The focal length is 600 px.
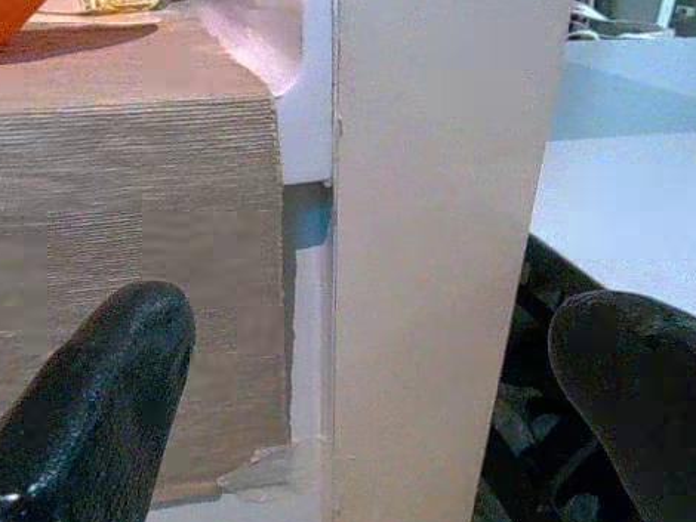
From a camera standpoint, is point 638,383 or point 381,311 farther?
point 381,311

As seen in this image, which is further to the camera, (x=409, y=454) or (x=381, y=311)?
(x=409, y=454)

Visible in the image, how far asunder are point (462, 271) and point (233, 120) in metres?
0.124

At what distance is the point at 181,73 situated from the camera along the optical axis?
0.220 metres

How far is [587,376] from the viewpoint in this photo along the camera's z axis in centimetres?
9.5

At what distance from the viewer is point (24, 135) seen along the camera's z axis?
188 mm

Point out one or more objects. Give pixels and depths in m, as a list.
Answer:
- white pillar (434, 224): 0.254 m

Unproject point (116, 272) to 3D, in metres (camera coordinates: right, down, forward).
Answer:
(-0.086, 0.004, 0.220)

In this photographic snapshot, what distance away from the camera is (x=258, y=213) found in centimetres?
22.6

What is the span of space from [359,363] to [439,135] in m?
0.111

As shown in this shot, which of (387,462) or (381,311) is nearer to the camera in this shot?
(381,311)

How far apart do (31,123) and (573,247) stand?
22.0cm

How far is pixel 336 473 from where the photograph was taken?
1.026ft

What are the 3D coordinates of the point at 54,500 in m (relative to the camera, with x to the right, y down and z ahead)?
(-0.027, 0.022, 0.054)

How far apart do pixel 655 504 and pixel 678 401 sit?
0.054ft

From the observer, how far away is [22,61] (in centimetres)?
24.8

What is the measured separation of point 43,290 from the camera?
21.5 cm

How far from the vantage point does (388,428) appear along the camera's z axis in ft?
1.005
